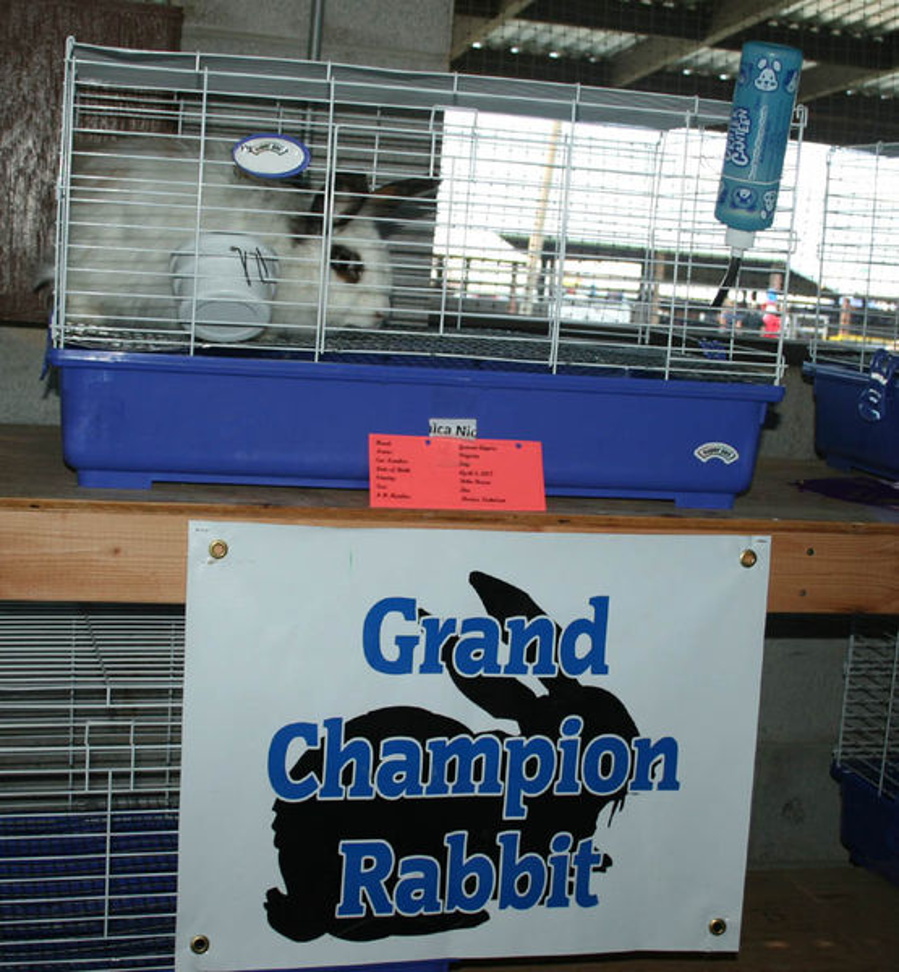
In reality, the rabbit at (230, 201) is 0.21 meters wide.
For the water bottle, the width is 0.06 meters.
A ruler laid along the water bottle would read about 0.22 meters.
